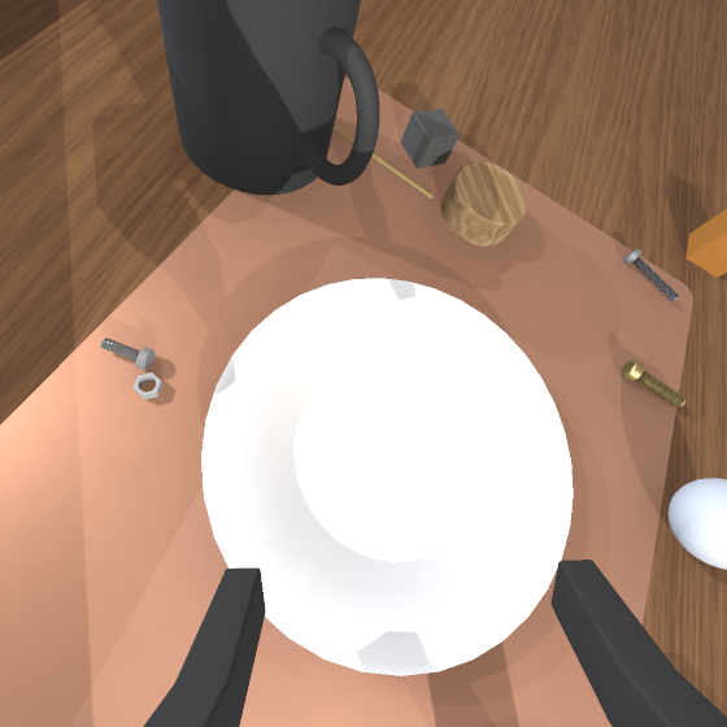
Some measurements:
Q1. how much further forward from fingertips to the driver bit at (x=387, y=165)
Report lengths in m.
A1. Approximately 0.21 m.

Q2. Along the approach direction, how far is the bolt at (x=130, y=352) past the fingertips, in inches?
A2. About 3 in along the axis.

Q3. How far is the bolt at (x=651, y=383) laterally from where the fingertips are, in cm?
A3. 16 cm to the right, roughly.

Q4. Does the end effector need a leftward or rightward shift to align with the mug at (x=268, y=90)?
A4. Pretty sure it's left.

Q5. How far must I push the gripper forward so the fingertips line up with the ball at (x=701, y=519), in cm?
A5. Looks like 7 cm.

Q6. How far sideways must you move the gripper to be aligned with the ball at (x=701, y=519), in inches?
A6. 6 in to the right, approximately.

